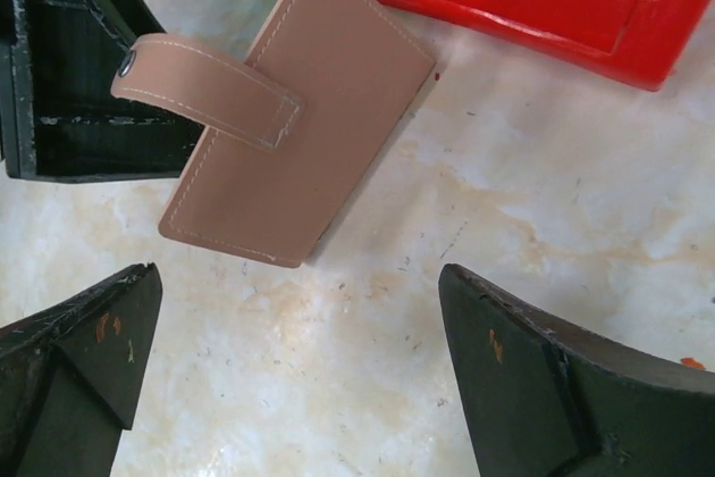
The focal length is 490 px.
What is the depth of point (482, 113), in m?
0.191
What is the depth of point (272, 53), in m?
0.153
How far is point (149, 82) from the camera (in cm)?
13.8
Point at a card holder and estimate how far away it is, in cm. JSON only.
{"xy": [300, 108], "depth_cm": 16.6}
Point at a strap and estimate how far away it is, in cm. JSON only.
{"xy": [179, 76], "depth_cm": 13.7}
